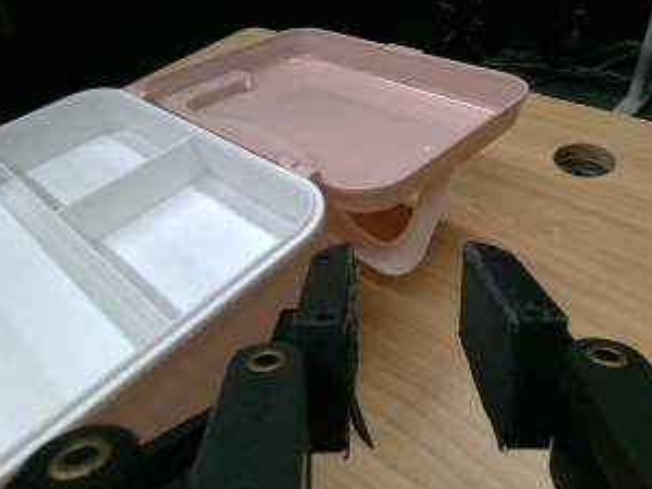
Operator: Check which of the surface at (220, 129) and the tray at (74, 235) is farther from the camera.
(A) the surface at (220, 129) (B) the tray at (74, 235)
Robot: (A)
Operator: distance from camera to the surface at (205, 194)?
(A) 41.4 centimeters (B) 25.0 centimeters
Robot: (B)
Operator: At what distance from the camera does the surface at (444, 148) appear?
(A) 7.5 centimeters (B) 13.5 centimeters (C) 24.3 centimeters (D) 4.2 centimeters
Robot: (C)
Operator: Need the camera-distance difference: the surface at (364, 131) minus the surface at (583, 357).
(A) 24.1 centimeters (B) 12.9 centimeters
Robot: (A)
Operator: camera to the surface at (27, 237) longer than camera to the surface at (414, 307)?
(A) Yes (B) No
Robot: (B)
